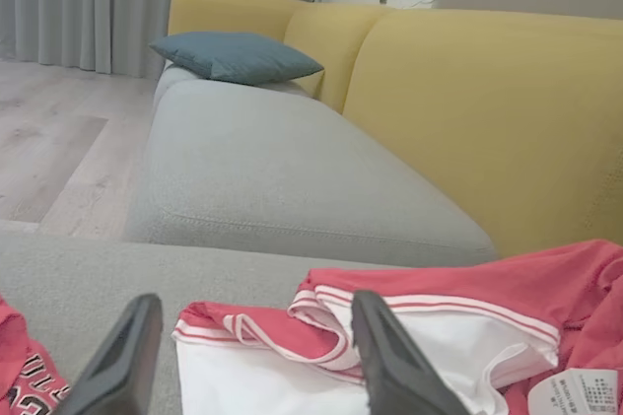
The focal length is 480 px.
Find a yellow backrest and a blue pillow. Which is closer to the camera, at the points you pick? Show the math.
Yellow backrest: pixel (559, 105), depth ≈ 70.6 cm
Blue pillow: pixel (235, 56), depth ≈ 162.5 cm
Comparison: 70.6 < 162.5
Closer to the camera: yellow backrest
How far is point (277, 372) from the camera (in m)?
0.301
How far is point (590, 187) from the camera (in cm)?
64.9
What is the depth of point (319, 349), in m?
0.311
